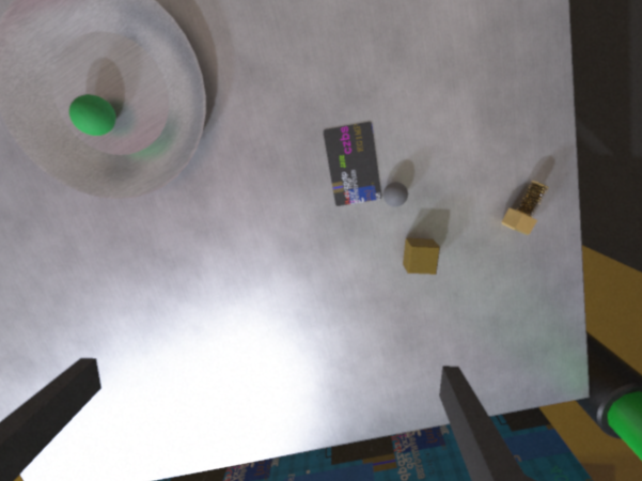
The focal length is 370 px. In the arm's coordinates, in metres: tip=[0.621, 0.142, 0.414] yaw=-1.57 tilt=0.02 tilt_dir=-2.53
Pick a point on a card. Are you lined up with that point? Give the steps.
Card: at (353, 164)
Going straight down, the gripper lands at: (317, 199)
Gap right in the picture: about 0.039 m
Gap up in the picture: about 0.042 m
Picture right, in the arm's axes = (cos(yaw), sin(yaw)) = (cos(-1.57), sin(-1.57)) = (0.001, -1.000)
Picture up, in the arm's axes = (-sin(yaw), cos(yaw)) = (1.000, 0.001)
Move = gap right * picture right + gap up * picture up = 0.039 * (0.001, -1.000) + 0.042 * (1.000, 0.001) = (0.042, -0.039) m
Goal = tip + move = (0.621, 0.142) + (0.042, -0.039) = (0.663, 0.103) m
Distance to move = sqrt(0.042^2 + (-0.039)^2) = 0.057 m
Lined up (within 0.02 m)? 0.057 >= 0.02, so no
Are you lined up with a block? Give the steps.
Block: at (421, 255)
Going straight down, the gripper lands at: (317, 199)
Gap right in the picture: about 0.117 m
Gap up in the picture: about -0.053 m
Picture right, in the arm's axes = (cos(yaw), sin(yaw)) = (cos(-1.57), sin(-1.57)) = (0.001, -1.000)
Picture up, in the arm's axes = (-sin(yaw), cos(yaw)) = (1.000, 0.001)
Move = gap right * picture right + gap up * picture up = 0.117 * (0.001, -1.000) + (-0.053) * (1.000, 0.001) = (-0.053, -0.117) m
Goal = tip + move = (0.621, 0.142) + (-0.053, -0.117) = (0.568, 0.025) m
Distance to move = sqrt((-0.053)^2 + (-0.117)^2) = 0.128 m
Lined up (within 0.02 m)? 0.128 >= 0.02, so no
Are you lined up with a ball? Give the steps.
Ball: at (395, 194)
Going straight down, the gripper lands at: (317, 199)
Gap right in the picture: about 0.085 m
Gap up in the picture: about 0.014 m
Picture right, in the arm's axes = (cos(yaw), sin(yaw)) = (cos(-1.57), sin(-1.57)) = (0.001, -1.000)
Picture up, in the arm's axes = (-sin(yaw), cos(yaw)) = (1.000, 0.001)
Move = gap right * picture right + gap up * picture up = 0.085 * (0.001, -1.000) + 0.014 * (1.000, 0.001) = (0.014, -0.085) m
Goal = tip + move = (0.621, 0.142) + (0.014, -0.085) = (0.635, 0.057) m
Distance to move = sqrt(0.014^2 + (-0.085)^2) = 0.086 m
Lined up (within 0.02 m)? 0.086 >= 0.02, so no
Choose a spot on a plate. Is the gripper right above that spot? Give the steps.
Plate: at (106, 62)
Going straight down, the gripper lands at: (317, 199)
Gap right in the picture: about -0.217 m
Gap up in the picture: about 0.138 m
Picture right, in the arm's axes = (cos(yaw), sin(yaw)) = (cos(-1.57), sin(-1.57)) = (0.001, -1.000)
Picture up, in the arm's axes = (-sin(yaw), cos(yaw)) = (1.000, 0.001)
Move = gap right * picture right + gap up * picture up = -0.217 * (0.001, -1.000) + 0.138 * (1.000, 0.001) = (0.138, 0.217) m
Goal = tip + move = (0.621, 0.142) + (0.138, 0.217) = (0.759, 0.359) m
Distance to move = sqrt(0.138^2 + 0.217^2) = 0.257 m
Lined up (within 0.02 m)? 0.257 >= 0.02, so no
